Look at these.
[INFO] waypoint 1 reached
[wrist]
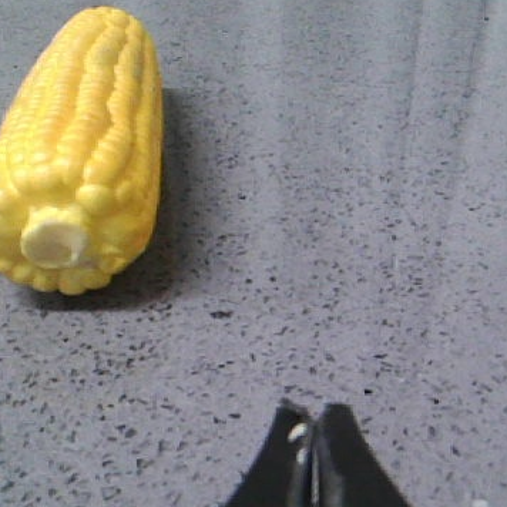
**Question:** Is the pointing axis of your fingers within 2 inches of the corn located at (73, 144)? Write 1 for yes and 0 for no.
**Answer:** 0

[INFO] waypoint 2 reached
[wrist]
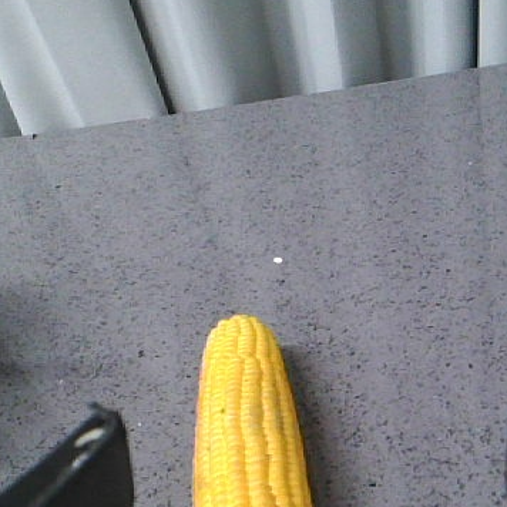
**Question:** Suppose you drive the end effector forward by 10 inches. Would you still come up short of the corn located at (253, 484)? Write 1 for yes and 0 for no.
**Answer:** 0

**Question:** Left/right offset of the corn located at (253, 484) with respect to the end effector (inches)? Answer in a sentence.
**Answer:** The left/right displacement of the corn located at (253, 484) relative to the tool tip is 1 inch left.

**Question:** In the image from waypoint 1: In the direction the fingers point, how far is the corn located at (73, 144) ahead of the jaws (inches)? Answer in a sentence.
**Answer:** Counting only the direction the gripper points, the corn located at (73, 144) is ahead of the jaw tips by 3 inches.

